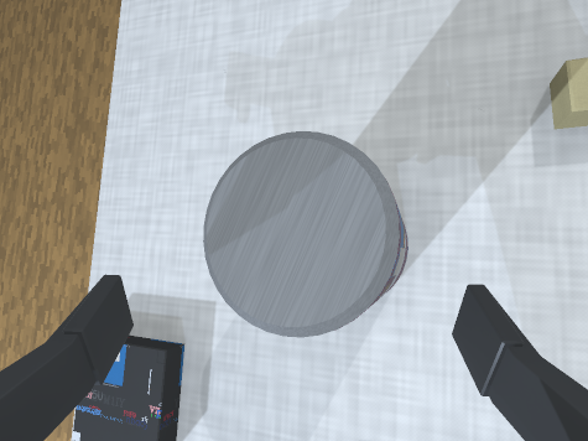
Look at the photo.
(1) Taking depth into account, what's the distance between the can @ column 303, row 234 and the box @ column 135, row 400?
Solution: About 197 mm, straight-line.
(2) How far is the can @ column 303, row 234 from where the picture was taken?
Solution: The camera is 125 mm from the can @ column 303, row 234.
(3) Who's farther from the camera here, the spot at column 87, row 94 or the box @ column 135, row 400?
Solution: The farther one is the spot at column 87, row 94.
